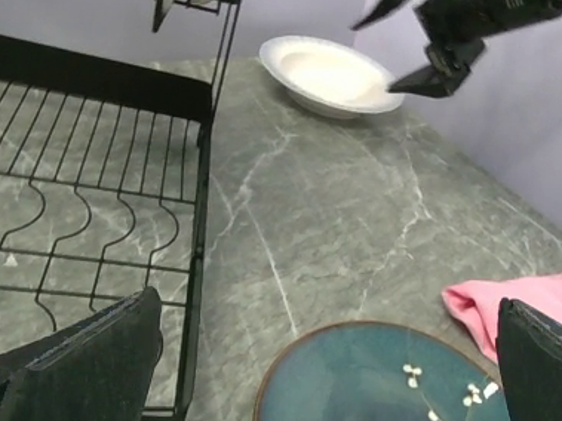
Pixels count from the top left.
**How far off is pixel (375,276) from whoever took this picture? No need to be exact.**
0.56 m

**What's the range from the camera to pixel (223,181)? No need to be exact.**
0.62 m

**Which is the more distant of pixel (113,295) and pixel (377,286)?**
Pixel (377,286)

